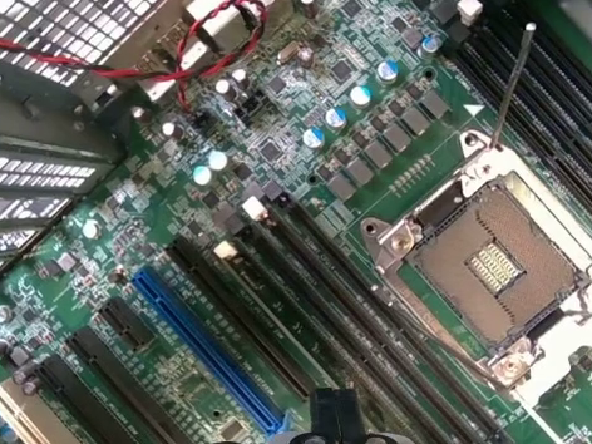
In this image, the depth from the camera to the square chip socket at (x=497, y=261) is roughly 21.1 cm.
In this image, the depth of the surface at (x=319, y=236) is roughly 21.1 cm.
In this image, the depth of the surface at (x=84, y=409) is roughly 21.9 cm.
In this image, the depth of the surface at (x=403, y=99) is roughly 21.1 cm.
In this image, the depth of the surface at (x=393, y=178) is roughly 21.3 cm.
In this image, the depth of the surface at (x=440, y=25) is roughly 20.5 cm.
